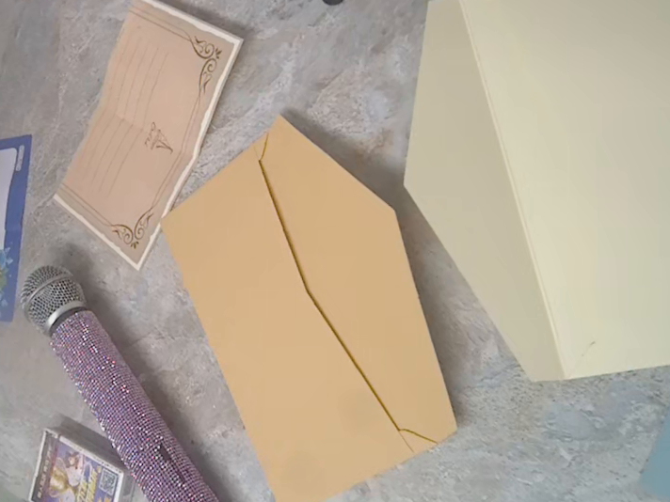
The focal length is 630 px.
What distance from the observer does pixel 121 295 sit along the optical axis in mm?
492

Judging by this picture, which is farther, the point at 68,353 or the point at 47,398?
the point at 47,398

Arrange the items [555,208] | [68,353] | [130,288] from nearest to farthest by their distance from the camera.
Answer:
[555,208] → [68,353] → [130,288]

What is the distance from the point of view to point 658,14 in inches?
14.96

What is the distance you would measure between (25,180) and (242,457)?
323 millimetres

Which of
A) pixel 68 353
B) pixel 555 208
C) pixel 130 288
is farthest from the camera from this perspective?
pixel 130 288

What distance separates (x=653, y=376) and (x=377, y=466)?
14.9 cm

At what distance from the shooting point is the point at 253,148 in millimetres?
462

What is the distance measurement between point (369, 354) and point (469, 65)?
0.176m

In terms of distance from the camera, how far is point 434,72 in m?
0.421

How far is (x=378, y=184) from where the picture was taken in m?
0.427

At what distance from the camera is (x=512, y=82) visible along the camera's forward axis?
0.403 m

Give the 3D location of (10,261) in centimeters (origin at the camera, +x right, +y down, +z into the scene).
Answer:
(-30.7, 1.1, 54.6)

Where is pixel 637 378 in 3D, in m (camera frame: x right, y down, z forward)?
(0.141, 0.058, 0.363)

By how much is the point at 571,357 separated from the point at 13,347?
0.440 m

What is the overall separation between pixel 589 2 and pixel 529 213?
115mm

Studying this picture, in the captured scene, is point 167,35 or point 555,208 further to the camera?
point 167,35

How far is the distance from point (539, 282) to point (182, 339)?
242 millimetres

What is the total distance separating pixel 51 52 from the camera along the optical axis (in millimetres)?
562

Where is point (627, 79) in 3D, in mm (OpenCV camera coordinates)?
(147, -86, 382)

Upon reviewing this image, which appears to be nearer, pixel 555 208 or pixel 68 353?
pixel 555 208

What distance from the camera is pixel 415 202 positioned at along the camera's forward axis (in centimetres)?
41.5

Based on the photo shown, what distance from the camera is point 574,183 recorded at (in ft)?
1.262
